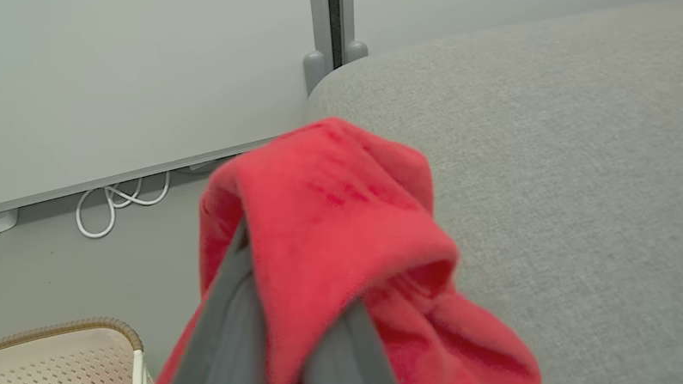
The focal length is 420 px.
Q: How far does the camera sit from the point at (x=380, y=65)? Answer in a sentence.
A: The depth of the point at (x=380, y=65) is 18.0 inches.
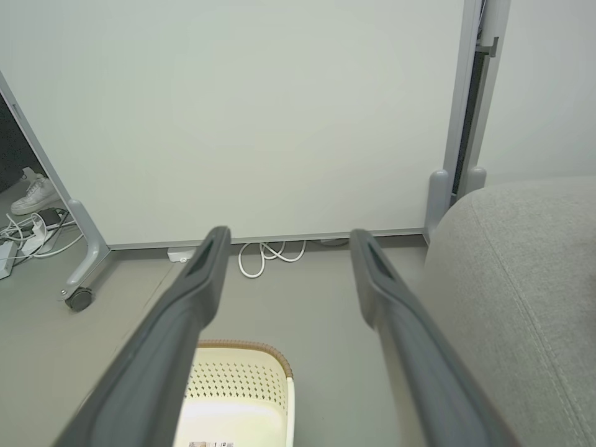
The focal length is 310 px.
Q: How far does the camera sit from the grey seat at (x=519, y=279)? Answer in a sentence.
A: The depth of the grey seat at (x=519, y=279) is 11.5 inches.
